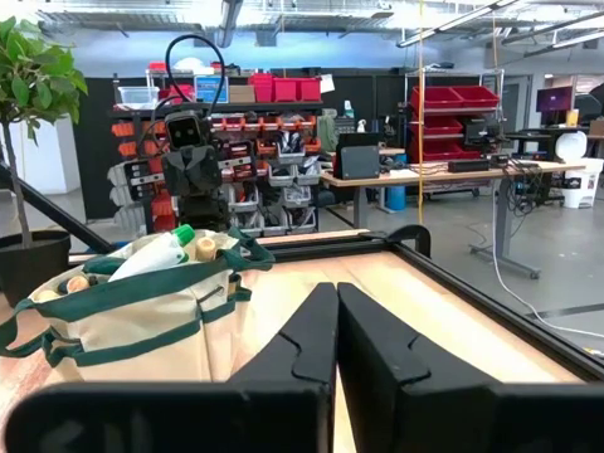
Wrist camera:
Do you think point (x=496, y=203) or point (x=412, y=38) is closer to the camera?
point (x=496, y=203)
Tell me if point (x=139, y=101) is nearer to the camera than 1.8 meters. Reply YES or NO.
NO
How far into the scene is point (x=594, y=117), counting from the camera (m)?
5.04
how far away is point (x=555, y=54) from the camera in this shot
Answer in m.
5.18
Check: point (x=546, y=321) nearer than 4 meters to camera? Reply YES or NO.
YES
